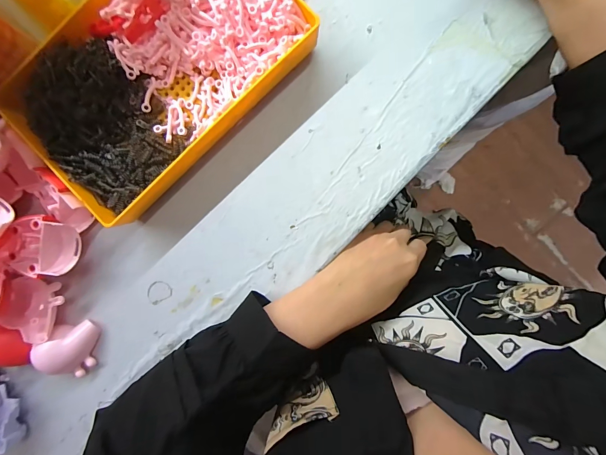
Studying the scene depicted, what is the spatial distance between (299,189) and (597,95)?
277 millimetres

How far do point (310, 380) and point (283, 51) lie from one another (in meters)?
0.301

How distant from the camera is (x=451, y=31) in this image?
0.277 meters

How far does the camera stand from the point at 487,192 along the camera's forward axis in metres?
1.028

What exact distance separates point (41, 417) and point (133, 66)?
0.360m

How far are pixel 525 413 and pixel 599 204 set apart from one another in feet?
0.810

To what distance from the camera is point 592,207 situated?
30.7 cm

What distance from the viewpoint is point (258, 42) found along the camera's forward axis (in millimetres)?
252

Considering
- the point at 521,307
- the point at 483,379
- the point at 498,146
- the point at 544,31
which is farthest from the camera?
the point at 498,146

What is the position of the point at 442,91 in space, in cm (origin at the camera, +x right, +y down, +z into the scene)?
(12.7, -12.4, 27.9)

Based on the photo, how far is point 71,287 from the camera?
0.308m

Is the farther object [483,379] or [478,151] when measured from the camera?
[478,151]

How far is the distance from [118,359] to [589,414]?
36.8 cm

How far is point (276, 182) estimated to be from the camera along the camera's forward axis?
288mm

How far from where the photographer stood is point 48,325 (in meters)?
0.286

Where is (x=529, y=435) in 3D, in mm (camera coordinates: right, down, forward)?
(120, 110, 163)

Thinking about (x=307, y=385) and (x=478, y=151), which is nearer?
(x=307, y=385)

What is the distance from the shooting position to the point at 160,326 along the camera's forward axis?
30.4 centimetres

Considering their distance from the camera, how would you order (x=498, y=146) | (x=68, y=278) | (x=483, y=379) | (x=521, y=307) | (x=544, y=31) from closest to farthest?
(x=483, y=379)
(x=521, y=307)
(x=544, y=31)
(x=68, y=278)
(x=498, y=146)

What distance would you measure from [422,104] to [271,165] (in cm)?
15.0

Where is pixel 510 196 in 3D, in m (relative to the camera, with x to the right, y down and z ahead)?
(0.680, -0.102, 1.004)

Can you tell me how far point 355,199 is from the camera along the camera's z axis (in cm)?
28.9

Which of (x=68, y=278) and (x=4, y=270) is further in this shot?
(x=68, y=278)
